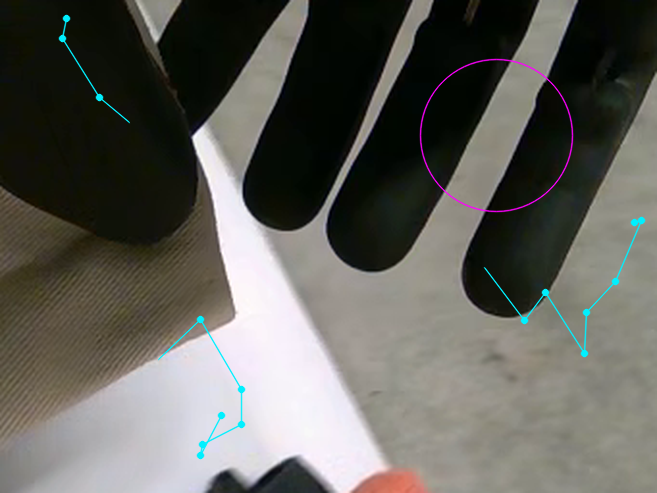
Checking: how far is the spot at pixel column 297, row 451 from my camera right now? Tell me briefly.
It's roughly 42.9cm from the lens.
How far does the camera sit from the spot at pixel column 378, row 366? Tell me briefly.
56.4cm, roughly.
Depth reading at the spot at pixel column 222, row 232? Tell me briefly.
Looks like 49.7cm.
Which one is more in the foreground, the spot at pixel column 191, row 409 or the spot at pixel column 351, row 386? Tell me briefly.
The spot at pixel column 191, row 409 is in front.
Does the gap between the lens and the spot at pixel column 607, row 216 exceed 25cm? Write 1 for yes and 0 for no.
1
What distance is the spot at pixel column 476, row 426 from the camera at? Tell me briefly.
Roughly 55.0cm.
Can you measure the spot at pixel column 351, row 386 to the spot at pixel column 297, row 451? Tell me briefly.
~14.6cm
